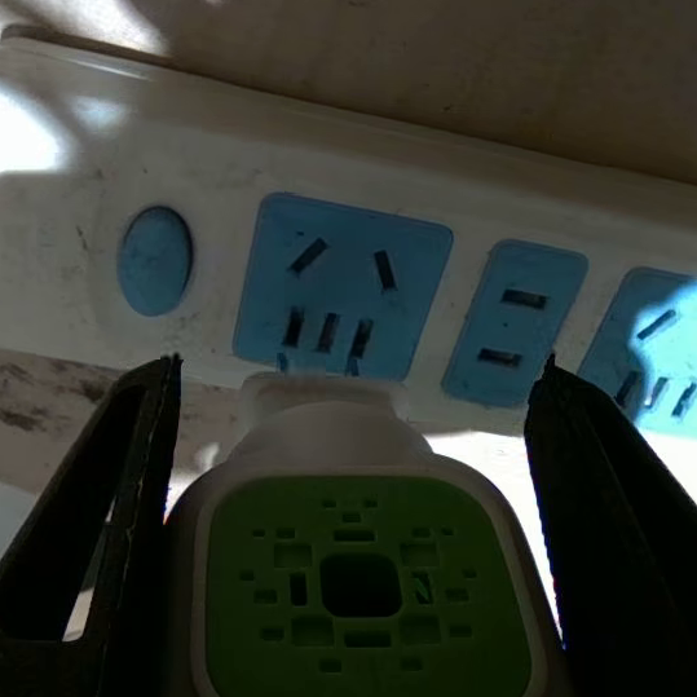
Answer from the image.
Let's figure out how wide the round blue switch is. 1.3 cm
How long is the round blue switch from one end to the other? 2.0 cm
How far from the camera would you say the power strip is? 14.9 cm
